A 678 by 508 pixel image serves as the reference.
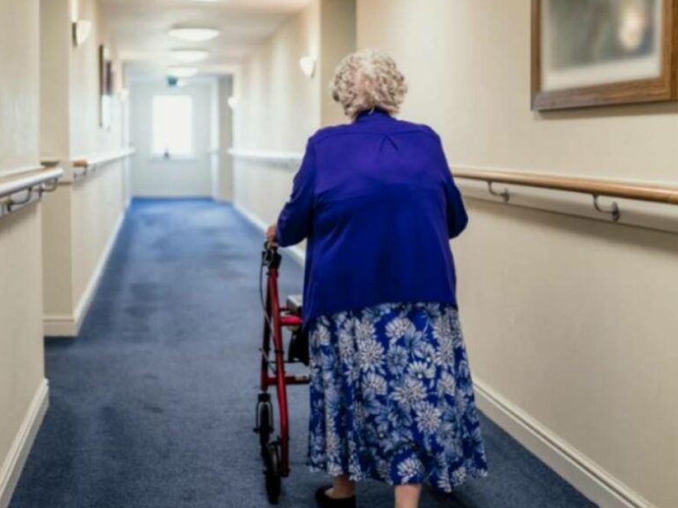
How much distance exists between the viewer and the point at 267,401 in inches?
141

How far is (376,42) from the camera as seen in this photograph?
6.42 meters

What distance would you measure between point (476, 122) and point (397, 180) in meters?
1.65

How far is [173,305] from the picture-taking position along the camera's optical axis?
7.44 meters

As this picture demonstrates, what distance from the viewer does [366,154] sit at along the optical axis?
2972 mm

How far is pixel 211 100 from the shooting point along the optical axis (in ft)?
71.8

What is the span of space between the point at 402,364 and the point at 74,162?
3774mm

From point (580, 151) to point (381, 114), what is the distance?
74 centimetres

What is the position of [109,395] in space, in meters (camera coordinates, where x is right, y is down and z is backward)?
(-1.09, 0.68, -4.75)

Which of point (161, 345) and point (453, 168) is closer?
point (453, 168)

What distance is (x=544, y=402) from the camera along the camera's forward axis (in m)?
3.75

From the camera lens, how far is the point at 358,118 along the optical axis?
310cm

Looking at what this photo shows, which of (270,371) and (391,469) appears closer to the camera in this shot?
(391,469)

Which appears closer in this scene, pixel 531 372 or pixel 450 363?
pixel 450 363

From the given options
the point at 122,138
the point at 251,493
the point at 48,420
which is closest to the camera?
the point at 251,493

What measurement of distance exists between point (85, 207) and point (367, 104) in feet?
15.9

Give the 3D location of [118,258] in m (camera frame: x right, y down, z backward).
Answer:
(-2.30, 0.05, -10.41)

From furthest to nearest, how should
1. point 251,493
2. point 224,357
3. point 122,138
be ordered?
point 122,138 → point 224,357 → point 251,493

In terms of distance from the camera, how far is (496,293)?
14.1ft

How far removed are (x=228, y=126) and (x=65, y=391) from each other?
52.0 feet

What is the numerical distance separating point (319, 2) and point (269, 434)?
6.08 metres

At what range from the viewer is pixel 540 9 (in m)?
3.71

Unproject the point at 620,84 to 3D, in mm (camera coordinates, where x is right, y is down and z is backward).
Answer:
(849, -511, -3036)
